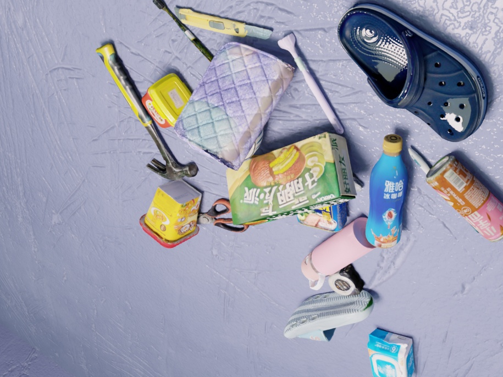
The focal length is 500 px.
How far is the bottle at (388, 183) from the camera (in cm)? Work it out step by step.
Edges: (393, 134), (381, 248)
Actual size across the view ≈ 19.6 cm
Apparent size = √((393 − 381)² + (248 − 134)²) = 115 px
Distance = focal length × actual size / apparent size = 500 × 19.6 / 115 = 85.2 cm
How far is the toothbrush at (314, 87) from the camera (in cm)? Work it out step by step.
Edges: (285, 35), (338, 133)
Actual size across the view ≈ 18.6 cm
Apparent size = √((338 − 285)² + (133 − 35)²) = 111 px
Distance = focal length × actual size / apparent size = 500 × 18.6 / 111 = 83.8 cm
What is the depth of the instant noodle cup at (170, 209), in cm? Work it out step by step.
Edges: (192, 185), (158, 243)
Actual size across the view ≈ 15.3 cm
Apparent size = √((192 − 158)² + (243 − 185)²) = 67 px
Distance = focal length × actual size / apparent size = 500 × 15.3 / 67 = 114.2 cm
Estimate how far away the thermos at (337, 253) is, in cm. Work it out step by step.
Edges: (301, 269), (367, 219)
Actual size across the view ≈ 16.5 cm
Apparent size = √((367 − 301)² + (269 − 219)²) = 83 px
Distance = focal length × actual size / apparent size = 500 × 16.5 / 83 = 99.4 cm
